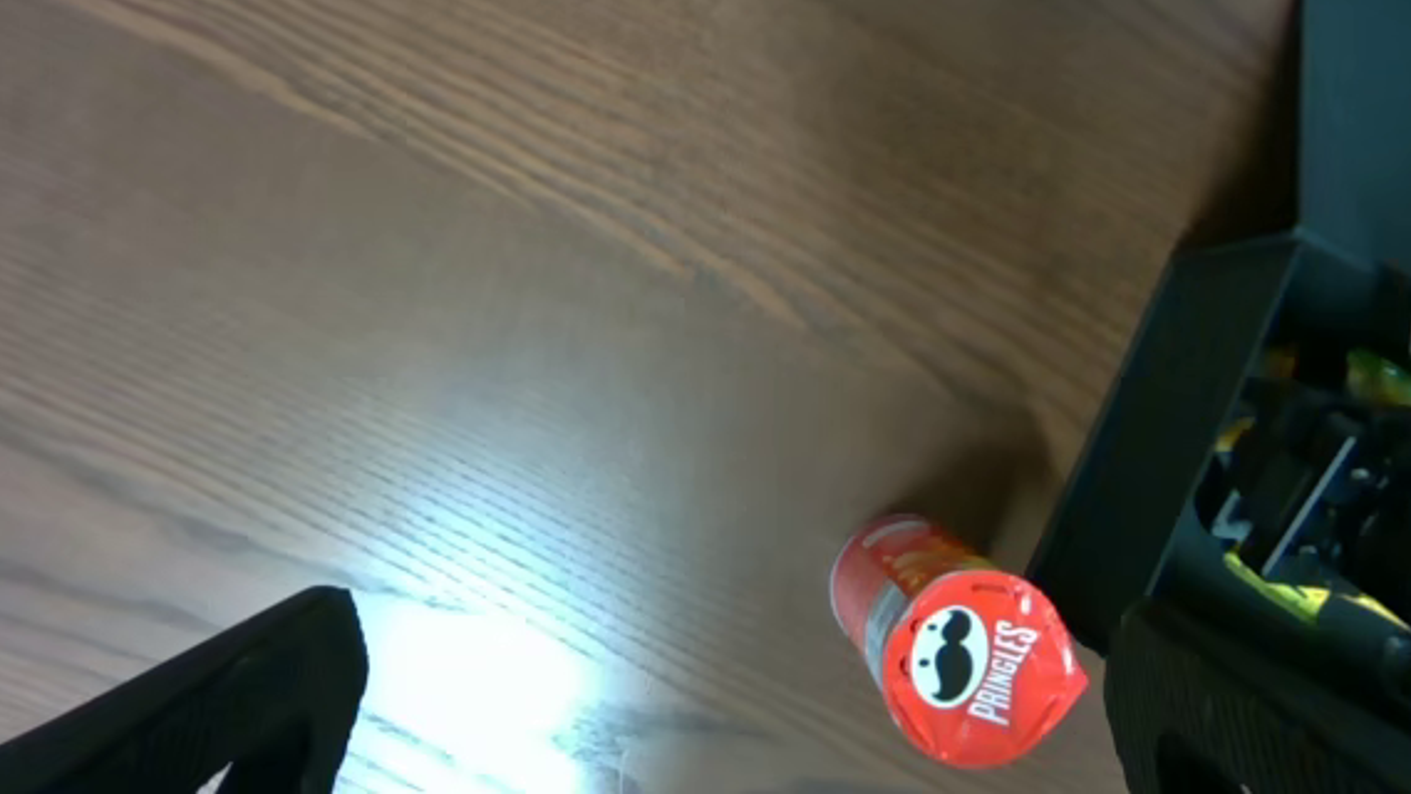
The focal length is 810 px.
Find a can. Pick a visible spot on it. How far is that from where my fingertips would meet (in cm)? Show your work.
Where the fingertips would meet: at (722, 633), depth ≈ 9.5 cm
Can: at (958, 633), depth ≈ 28.7 cm
Forward = object depth − fingertip depth = 28.7 − 9.5 = 19.2 cm
Right of the fingertips ≈ 8.2 cm
Down from the fingertips ≈ 6.8 cm
Straight-line distance = √(forward² + right² + down²) = √(19.2² + 8.2² + 6.8²) = 22.0 cm
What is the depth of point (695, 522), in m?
0.378
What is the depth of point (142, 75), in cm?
36.0
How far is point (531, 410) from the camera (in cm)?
37.3
